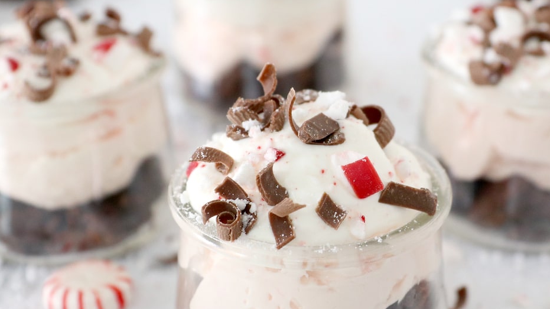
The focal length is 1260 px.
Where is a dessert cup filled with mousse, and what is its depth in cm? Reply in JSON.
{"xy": [308, 263], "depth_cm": 32.2}
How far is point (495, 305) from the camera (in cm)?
41.2
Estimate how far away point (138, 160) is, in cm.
43.0
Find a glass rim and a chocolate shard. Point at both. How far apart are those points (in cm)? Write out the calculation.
Glass rim: at (317, 251), depth ≈ 32.2 cm
Chocolate shard: at (409, 197), depth ≈ 33.5 cm
Gap in the image plane ≈ 2.8 cm
Depth gap = 33.5 - 32.2 = 1.3 cm
Total distance = √(gap in the image plane² + depth gap²) = √(2.8² + 1.3²) = 3.1 cm
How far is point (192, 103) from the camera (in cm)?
54.8
